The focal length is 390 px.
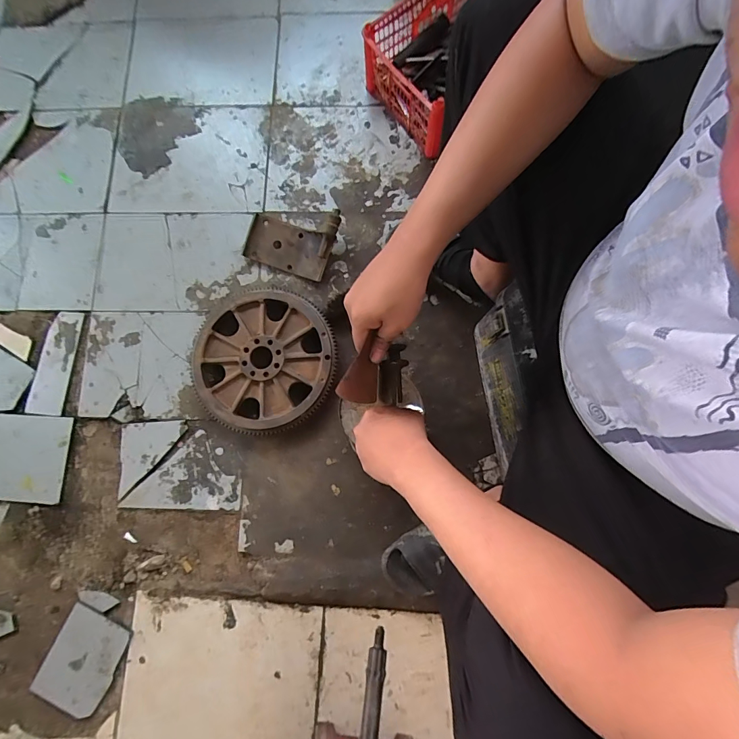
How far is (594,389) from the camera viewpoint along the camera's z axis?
0.389m

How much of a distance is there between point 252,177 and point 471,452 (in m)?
0.804

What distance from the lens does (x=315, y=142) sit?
2.982 feet

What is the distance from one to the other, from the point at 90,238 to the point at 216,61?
23.24 inches

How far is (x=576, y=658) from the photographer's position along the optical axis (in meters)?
0.266

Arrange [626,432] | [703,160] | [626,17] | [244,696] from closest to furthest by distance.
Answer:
[703,160] < [626,17] < [626,432] < [244,696]

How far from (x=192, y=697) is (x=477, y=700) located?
2.315ft

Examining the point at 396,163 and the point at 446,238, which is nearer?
the point at 446,238

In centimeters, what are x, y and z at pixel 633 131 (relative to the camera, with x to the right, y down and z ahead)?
(25.8, -23.3, 38.0)

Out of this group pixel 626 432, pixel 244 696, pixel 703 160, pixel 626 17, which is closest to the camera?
pixel 703 160

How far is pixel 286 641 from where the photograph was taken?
0.780 meters

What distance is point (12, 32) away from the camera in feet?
3.182

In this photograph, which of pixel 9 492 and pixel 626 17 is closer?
pixel 626 17

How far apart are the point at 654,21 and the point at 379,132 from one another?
0.741 metres

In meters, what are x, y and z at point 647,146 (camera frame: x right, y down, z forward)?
(0.278, -0.223, 0.389)

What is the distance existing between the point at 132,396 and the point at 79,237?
397 millimetres

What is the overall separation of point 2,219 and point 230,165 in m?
0.549

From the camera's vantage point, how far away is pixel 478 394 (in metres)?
0.834

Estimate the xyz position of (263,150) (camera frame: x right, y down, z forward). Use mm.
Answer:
(-253, -522, 927)

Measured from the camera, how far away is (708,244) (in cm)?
21.6

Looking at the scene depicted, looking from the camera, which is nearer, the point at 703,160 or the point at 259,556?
the point at 703,160

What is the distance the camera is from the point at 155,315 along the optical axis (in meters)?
0.882

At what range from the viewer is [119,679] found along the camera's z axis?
0.764 meters
